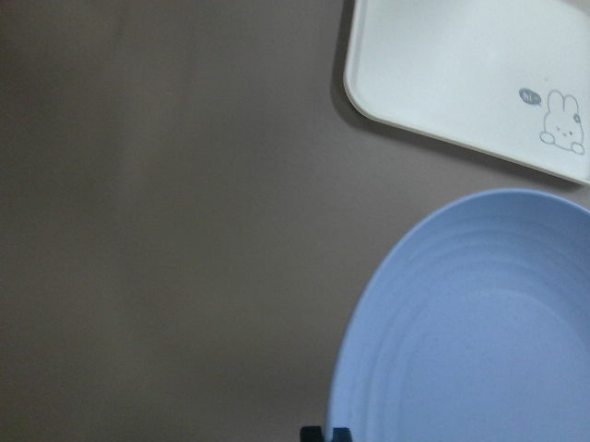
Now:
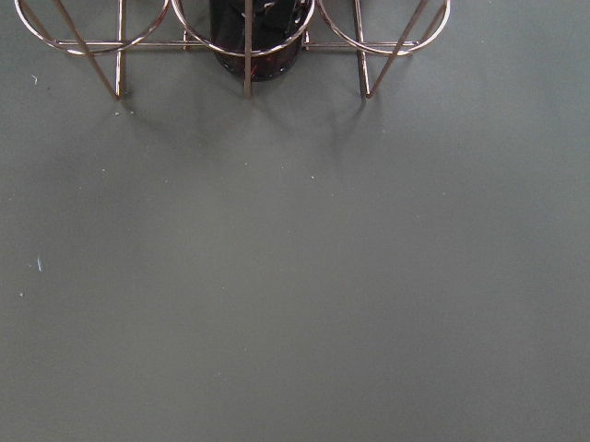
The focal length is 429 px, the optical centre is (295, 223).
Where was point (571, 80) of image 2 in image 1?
[221, 57]
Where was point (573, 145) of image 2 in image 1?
[191, 118]
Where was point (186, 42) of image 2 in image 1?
out of view
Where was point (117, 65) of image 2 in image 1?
out of view
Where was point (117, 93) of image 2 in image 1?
out of view
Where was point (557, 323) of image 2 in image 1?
[77, 289]
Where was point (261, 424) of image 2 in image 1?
out of view
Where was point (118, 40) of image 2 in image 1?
out of view
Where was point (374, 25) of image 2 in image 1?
out of view
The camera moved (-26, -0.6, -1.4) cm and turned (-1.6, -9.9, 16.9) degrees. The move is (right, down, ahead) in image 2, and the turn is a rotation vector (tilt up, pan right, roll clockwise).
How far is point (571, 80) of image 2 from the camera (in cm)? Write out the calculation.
Match in image 1: (221, 57)
Lens distortion: small
Corrected for the turn = (221, 57) rotated by (1.6, 9.9, -16.9) degrees = (248, 65)
Shift in x = 248 - 571 = -323 px
Pixels from centre = 248 - 295 = -47 px
Depth = (focal length * move right - pixels from centre * move ahead) / shift = (429 * (-26) - (-47) * (-1.4)) / (-323) = (-11154 - 65.8) / (-323) = -11219.8 / (-323) = 34.7 cm
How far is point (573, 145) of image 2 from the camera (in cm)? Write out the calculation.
Match in image 1: (191, 118)
Lens distortion: small
Corrected for the turn = (191, 118) rotated by (1.6, 9.9, -16.9) degrees = (239, 132)
Shift in x = 239 - 573 = -334 px
Pixels from centre = 239 - 295 = -56 px
Depth = (focal length * move right - pixels from centre * move ahead) / shift = (429 * (-26) - (-56) * (-1.4)) / (-334) = (-11154 - 78.4) / (-334) = -11232.4 / (-334) = 33.6 cm
